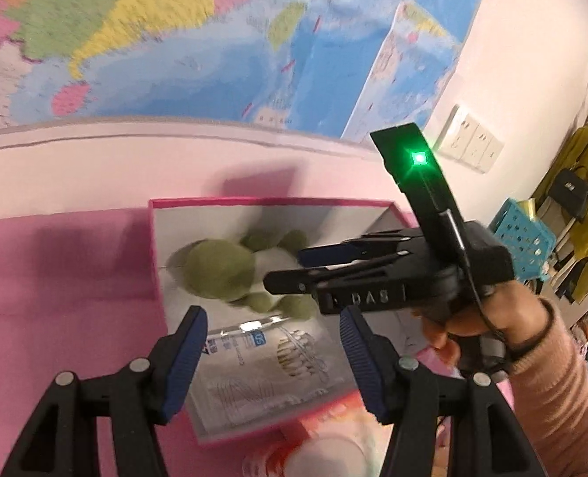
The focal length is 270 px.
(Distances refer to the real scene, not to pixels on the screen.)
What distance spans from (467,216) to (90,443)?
2.430 ft

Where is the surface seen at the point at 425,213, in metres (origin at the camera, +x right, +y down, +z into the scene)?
(0.072, -0.014, 0.136)

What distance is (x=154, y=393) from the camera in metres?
0.060

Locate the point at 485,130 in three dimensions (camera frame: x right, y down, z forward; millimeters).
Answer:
(344, -193, 365)

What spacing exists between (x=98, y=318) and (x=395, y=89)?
1.277 ft

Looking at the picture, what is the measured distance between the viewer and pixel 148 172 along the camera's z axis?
0.220 metres

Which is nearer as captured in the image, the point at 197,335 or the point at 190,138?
the point at 197,335

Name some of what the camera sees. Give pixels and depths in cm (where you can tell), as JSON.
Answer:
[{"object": "blue crate", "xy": [523, 240]}, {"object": "pink cloth", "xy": [42, 297]}, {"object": "large map", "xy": [196, 42], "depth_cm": 15.7}, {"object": "pink-rimmed box", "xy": [158, 249]}, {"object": "flat plastic packet", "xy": [266, 376], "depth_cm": 19.9}]

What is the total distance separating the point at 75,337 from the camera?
0.564ft

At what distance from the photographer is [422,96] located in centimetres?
27.8

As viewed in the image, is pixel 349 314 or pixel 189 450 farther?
pixel 189 450

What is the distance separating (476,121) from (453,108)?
0.077 m

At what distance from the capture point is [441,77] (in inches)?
10.37

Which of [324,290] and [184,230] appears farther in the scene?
[184,230]

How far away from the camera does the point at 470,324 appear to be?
0.146 m

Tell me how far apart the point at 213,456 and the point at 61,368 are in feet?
0.492

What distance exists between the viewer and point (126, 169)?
20.6cm

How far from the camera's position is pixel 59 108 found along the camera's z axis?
136 millimetres
